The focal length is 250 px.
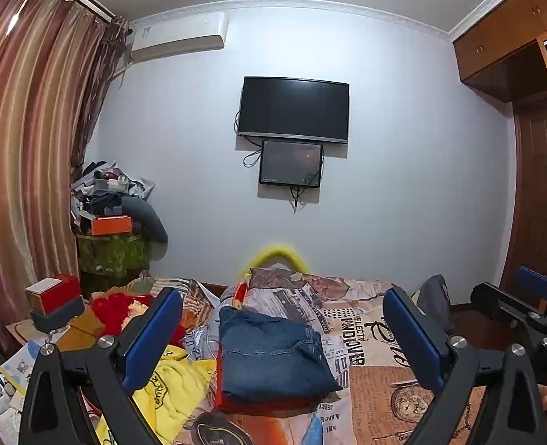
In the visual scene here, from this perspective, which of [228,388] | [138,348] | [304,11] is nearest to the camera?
[138,348]

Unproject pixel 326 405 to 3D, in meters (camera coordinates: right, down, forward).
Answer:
(0.104, 0.379, 0.393)

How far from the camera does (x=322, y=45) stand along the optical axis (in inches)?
56.56

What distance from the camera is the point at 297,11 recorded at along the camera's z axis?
139.7 centimetres

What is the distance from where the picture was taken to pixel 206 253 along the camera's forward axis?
5.635 feet

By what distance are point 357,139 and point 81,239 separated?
1977 mm

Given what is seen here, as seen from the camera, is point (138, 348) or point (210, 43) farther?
point (210, 43)

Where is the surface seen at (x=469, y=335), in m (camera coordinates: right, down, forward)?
(1.473, 0.868, 1.260)

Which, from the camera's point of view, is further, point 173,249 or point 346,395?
point 173,249

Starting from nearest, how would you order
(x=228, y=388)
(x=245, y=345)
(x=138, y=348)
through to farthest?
(x=138, y=348) < (x=228, y=388) < (x=245, y=345)

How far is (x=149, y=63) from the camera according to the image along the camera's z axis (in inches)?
60.44

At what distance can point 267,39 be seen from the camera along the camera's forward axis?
4.777 ft

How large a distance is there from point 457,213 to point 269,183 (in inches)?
58.31

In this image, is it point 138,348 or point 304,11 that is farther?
point 304,11

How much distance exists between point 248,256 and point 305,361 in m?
1.26

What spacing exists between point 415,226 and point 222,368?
64.45 inches

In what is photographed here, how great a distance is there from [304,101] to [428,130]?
96.4cm

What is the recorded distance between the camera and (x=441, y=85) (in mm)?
1399

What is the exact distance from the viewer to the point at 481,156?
145.0 cm

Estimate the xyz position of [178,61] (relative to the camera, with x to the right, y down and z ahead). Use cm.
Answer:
(-76.2, -126.1, 152.3)

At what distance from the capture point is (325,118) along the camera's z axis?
1.46m

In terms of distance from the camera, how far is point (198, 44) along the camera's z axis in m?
1.45

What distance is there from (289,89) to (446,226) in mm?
1544
